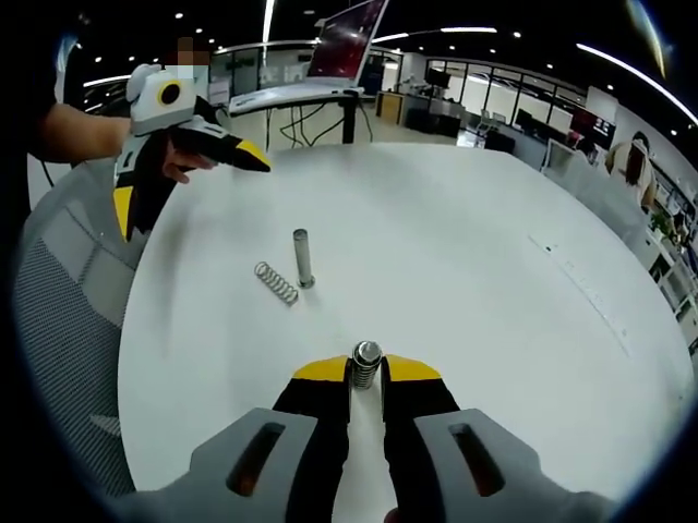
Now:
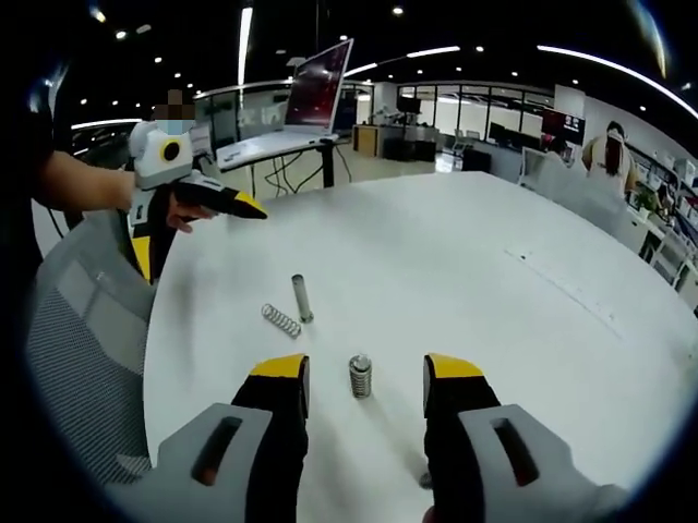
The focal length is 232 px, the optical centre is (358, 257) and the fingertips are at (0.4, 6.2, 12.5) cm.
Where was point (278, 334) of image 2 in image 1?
[271, 298]
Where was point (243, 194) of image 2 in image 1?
[248, 143]
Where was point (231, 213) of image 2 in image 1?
[232, 163]
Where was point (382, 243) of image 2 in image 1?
[402, 206]
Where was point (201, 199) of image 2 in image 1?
[200, 148]
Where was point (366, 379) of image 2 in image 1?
[372, 372]
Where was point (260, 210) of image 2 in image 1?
[263, 162]
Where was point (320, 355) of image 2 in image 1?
[317, 329]
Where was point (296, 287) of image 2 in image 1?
[297, 244]
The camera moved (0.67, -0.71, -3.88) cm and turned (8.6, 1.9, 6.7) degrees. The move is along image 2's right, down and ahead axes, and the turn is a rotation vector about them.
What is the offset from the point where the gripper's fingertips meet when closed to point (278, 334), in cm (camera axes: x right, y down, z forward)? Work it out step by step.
In image 1: (271, 298)
Lens distortion: too large to triangulate
Depth ≈ 22.4 cm
Right of the camera ≈ -8.5 cm
Down from the camera ≈ 8.1 cm
From the fingertips = (right, down, depth) - fingertips = (-8.5, 8.1, 22.4) - (0.4, 6.2, 12.5) = (-8.9, 1.9, 9.9) cm
Would the fingertips close on that exact spot? no
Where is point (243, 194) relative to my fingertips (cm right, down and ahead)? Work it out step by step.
In image 1: (248, 143)
Lens distortion: too large to triangulate
Depth ≈ 25.7 cm
Right of the camera ≈ -14.4 cm
Down from the camera ≈ -7.8 cm
From the fingertips = (right, down, depth) - fingertips = (-14.4, -7.8, 25.7) - (0.4, 6.2, 12.5) = (-14.8, -14.0, 13.2) cm
Would the fingertips close on that exact spot? no
